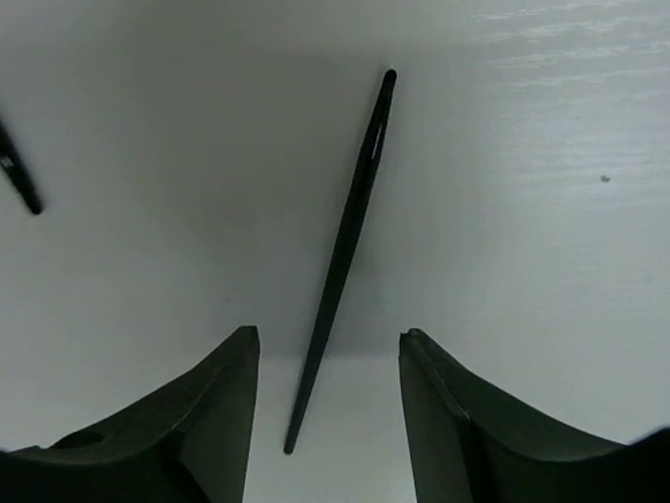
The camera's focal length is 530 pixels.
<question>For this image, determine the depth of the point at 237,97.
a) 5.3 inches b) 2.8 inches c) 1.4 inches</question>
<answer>a)</answer>
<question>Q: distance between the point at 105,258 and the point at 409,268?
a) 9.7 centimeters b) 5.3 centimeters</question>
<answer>a)</answer>
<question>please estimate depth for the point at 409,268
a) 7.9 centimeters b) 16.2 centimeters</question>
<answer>b)</answer>
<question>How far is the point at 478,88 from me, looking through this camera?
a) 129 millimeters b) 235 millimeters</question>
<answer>a)</answer>
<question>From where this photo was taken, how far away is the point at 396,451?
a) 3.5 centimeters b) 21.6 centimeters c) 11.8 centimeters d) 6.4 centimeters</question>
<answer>b)</answer>
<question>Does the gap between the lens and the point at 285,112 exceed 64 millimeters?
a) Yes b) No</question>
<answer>a)</answer>
